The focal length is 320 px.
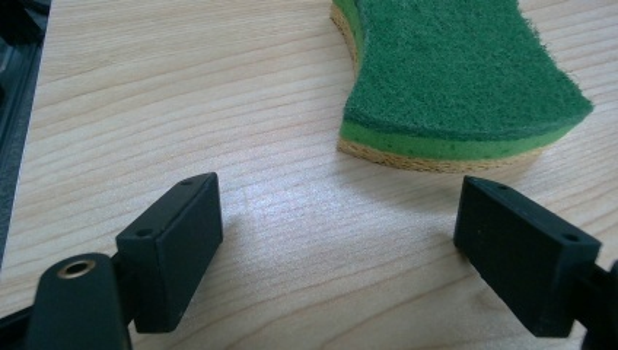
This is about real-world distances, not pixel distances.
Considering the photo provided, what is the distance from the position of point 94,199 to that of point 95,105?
44 mm

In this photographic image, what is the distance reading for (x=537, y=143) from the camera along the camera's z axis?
105mm

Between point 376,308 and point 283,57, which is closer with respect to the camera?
point 376,308

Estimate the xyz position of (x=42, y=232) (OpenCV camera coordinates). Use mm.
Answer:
(-89, 19, 105)

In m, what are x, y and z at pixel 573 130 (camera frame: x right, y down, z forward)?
(0.107, -0.018, 0.126)

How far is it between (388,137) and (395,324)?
5.7 centimetres

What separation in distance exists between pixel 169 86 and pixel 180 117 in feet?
0.059

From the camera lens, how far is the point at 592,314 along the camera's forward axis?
0.058m

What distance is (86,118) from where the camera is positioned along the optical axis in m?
0.127

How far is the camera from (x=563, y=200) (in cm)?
11.2

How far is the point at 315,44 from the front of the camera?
14.9 centimetres

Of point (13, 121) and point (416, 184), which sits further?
point (13, 121)

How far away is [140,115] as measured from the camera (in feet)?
0.419

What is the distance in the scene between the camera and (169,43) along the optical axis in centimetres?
14.8

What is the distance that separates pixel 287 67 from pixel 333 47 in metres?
0.025

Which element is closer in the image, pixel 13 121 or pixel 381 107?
pixel 381 107

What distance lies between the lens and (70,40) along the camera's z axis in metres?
0.148
